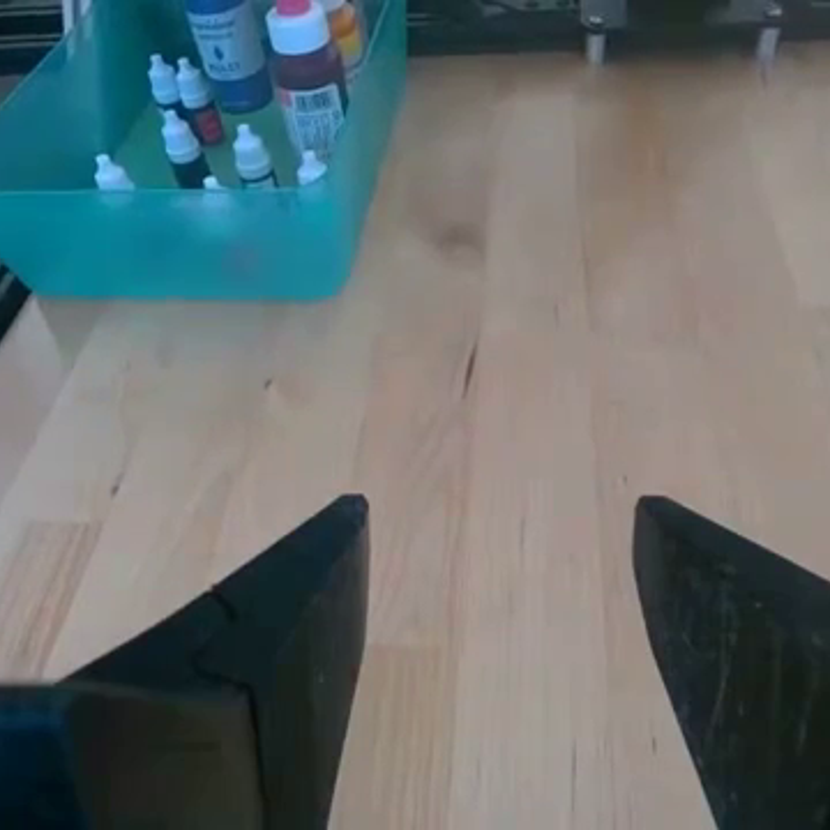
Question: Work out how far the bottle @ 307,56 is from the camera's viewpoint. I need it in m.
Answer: 0.344

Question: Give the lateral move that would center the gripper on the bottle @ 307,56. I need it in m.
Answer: 0.072 left

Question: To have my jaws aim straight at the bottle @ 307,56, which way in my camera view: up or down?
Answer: up

